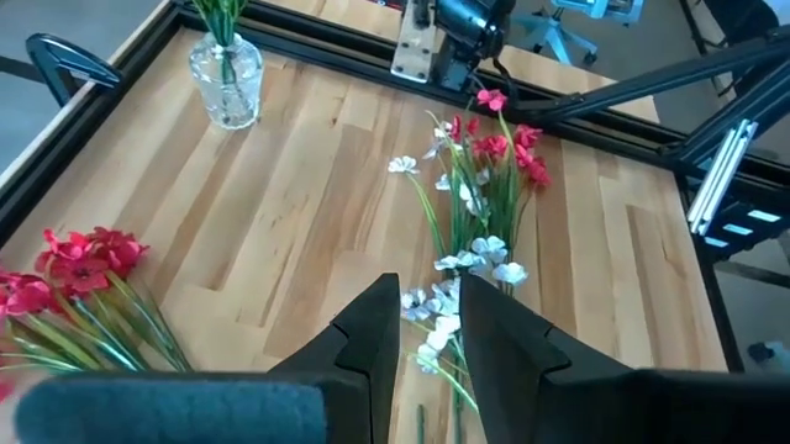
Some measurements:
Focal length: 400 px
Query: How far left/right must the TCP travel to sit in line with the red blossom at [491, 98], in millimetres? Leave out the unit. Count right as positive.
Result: 101
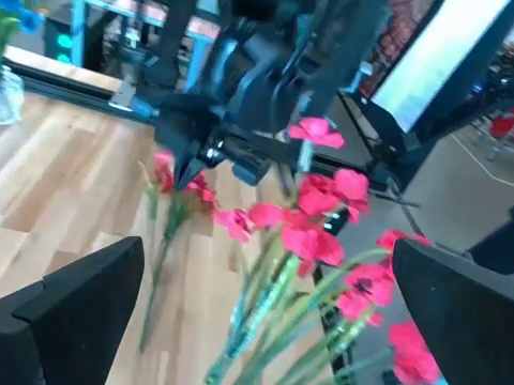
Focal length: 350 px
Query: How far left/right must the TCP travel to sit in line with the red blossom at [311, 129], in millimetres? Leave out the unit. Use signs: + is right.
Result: 38
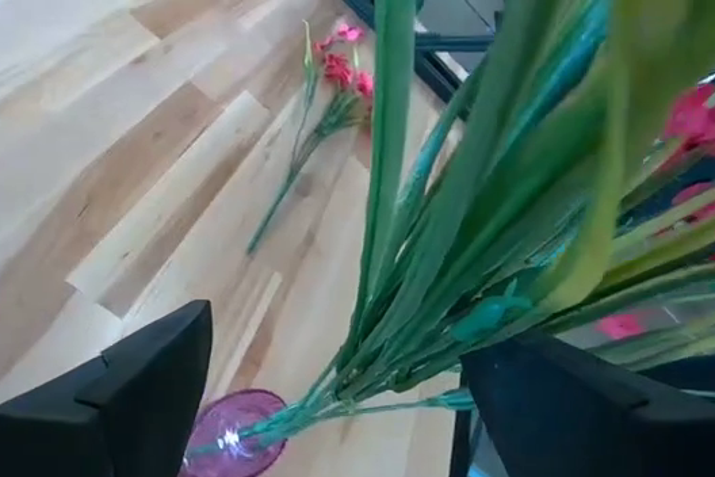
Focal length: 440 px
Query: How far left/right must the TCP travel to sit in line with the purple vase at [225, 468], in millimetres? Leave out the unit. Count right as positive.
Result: -50
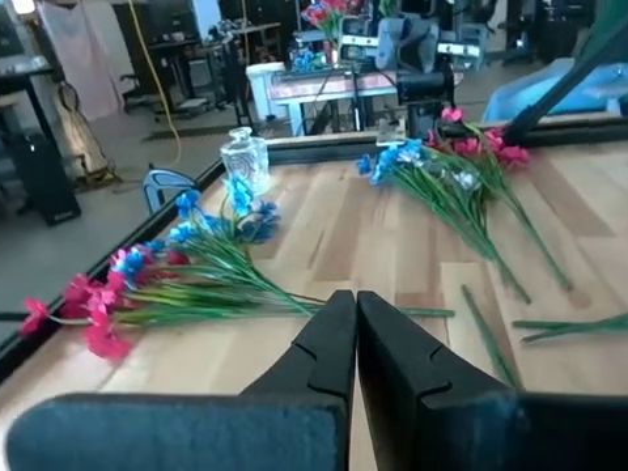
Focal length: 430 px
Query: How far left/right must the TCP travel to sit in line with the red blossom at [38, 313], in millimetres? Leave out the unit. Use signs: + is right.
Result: -281
